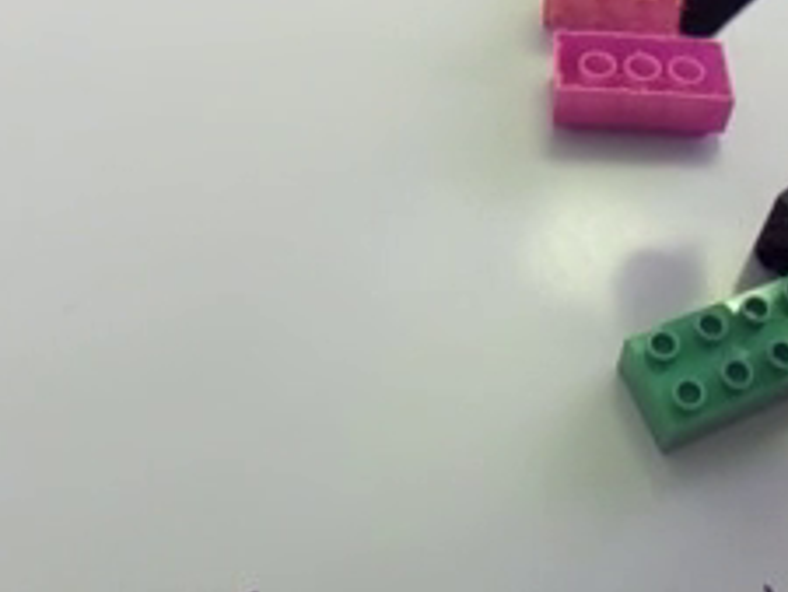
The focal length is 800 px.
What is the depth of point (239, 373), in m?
0.243
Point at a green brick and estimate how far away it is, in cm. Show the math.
Pixel: (723, 362)
Endpoints: (709, 307), (756, 412)
Span in the image = √((756 - 709)² + (412 - 307)²) = 115 px
Physical span ≈ 3.3 cm
Depth = focal length · physical span / span in the image = 800 · 3.3 / 115 = 23.0 cm
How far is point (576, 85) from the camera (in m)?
0.264
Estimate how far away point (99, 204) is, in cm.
26.9
